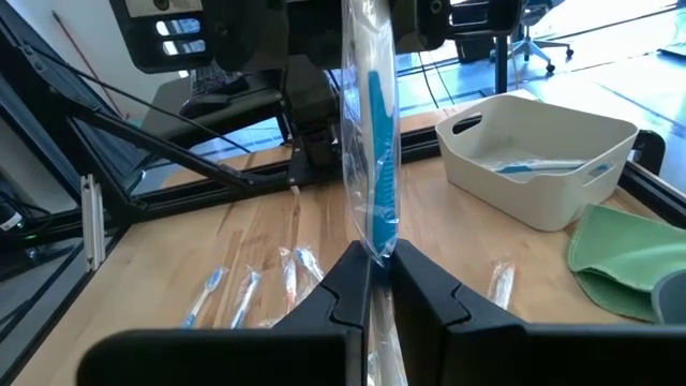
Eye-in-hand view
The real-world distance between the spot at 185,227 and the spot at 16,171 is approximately two hundred sixty-three centimetres.
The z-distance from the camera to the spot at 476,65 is three hundred thirty centimetres.
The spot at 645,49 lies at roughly two hundred seventy-four centimetres from the camera.
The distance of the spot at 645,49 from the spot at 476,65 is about one hundred twenty-eight centimetres.
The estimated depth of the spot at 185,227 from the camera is fifty-six centimetres.
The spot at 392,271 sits nine centimetres from the camera.
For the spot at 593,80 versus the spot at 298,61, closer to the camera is the spot at 298,61.
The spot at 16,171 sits two hundred thirty centimetres from the camera.
